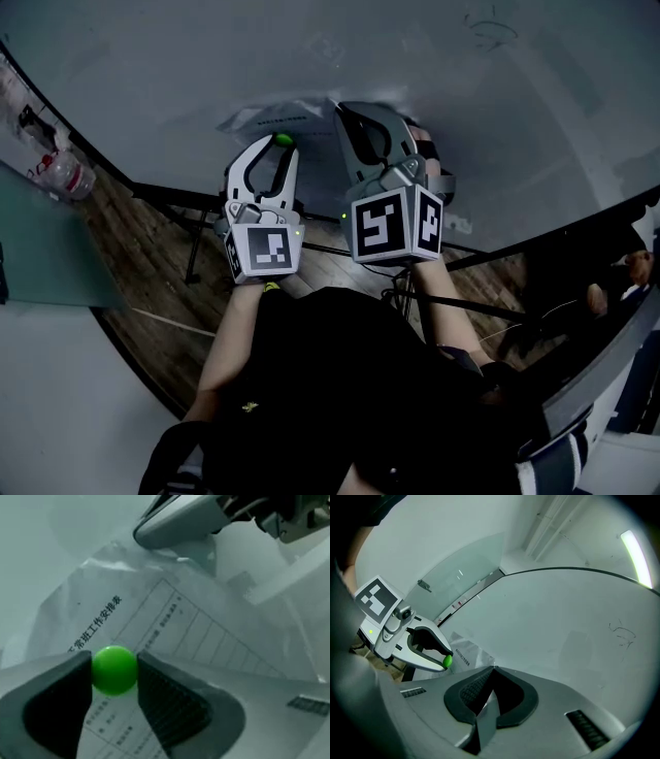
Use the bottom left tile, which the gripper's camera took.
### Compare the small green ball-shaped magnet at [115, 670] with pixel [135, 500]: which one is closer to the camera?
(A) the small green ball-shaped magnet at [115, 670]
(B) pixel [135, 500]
(A) the small green ball-shaped magnet at [115, 670]

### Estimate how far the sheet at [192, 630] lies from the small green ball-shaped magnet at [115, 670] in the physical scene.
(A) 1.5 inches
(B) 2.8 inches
(B) 2.8 inches

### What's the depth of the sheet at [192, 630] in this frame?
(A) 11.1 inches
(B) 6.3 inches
(B) 6.3 inches

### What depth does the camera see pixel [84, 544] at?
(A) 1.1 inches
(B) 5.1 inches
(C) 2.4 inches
(B) 5.1 inches

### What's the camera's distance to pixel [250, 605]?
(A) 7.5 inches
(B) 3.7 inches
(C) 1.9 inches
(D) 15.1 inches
(A) 7.5 inches

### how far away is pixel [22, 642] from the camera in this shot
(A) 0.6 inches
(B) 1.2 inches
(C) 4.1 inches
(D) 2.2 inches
(C) 4.1 inches

